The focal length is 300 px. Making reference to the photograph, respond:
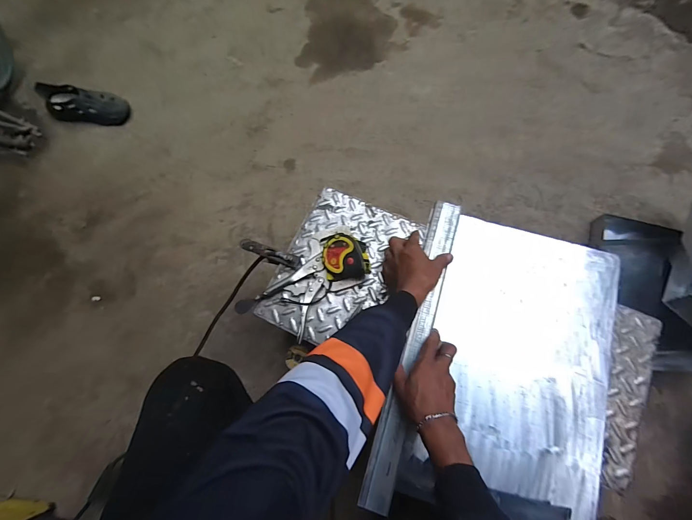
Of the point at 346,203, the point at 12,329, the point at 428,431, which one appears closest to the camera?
the point at 428,431

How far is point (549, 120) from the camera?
0.990 metres

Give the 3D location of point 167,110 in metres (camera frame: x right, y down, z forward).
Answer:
(-0.632, -0.526, 1.069)

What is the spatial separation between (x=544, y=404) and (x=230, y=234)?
88.1cm

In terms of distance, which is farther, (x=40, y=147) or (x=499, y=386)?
(x=40, y=147)

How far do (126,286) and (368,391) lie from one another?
908 millimetres

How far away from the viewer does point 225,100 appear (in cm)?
108.1

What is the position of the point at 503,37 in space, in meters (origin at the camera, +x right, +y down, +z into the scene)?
(0.582, -0.819, 1.117)

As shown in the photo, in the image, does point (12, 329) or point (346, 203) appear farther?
point (12, 329)

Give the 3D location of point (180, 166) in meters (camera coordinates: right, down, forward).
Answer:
(-0.553, -0.314, 1.013)

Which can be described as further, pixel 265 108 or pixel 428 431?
pixel 265 108

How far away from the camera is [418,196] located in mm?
974

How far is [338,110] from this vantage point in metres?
1.053

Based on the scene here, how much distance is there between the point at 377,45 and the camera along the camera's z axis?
113.5cm

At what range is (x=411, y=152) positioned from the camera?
101.4cm

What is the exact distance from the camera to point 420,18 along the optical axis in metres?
1.152

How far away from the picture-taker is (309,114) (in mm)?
1046

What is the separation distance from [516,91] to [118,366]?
1.468 meters

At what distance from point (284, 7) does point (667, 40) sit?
1.400 meters

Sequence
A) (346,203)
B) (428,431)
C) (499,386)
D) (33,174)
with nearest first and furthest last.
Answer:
(428,431), (499,386), (346,203), (33,174)

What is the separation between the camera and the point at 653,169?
976 millimetres

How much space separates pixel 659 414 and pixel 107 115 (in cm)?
187.9

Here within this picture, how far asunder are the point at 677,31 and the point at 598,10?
26.5 cm
